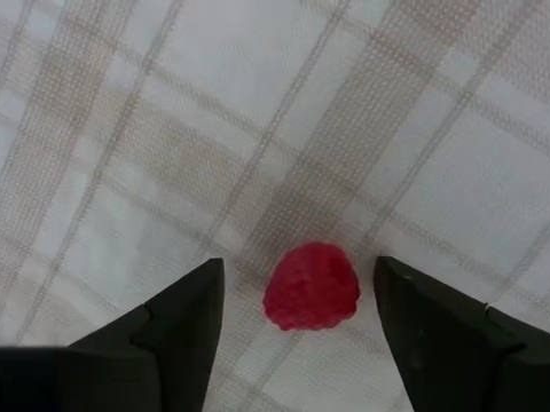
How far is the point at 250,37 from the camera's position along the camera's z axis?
94 mm

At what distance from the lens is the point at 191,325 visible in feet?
0.238

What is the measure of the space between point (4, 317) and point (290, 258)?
0.316 ft

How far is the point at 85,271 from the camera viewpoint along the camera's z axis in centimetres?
11.0

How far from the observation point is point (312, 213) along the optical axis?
0.338 ft

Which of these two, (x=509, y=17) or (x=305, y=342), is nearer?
(x=509, y=17)

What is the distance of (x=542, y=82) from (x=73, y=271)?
13.8 cm

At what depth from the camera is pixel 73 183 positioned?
10.5 centimetres

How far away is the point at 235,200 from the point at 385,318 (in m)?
0.049

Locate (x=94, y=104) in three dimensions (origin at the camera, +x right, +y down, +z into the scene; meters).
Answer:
(-0.050, -0.028, 0.099)

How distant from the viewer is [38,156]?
0.104 m

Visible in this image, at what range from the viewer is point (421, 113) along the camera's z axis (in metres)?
0.096

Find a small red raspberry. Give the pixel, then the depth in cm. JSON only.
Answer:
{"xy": [312, 285], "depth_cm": 9.6}

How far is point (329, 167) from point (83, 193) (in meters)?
0.071

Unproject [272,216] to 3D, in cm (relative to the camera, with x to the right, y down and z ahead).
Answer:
(-0.1, 0.3, 10.4)

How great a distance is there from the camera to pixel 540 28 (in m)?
0.090
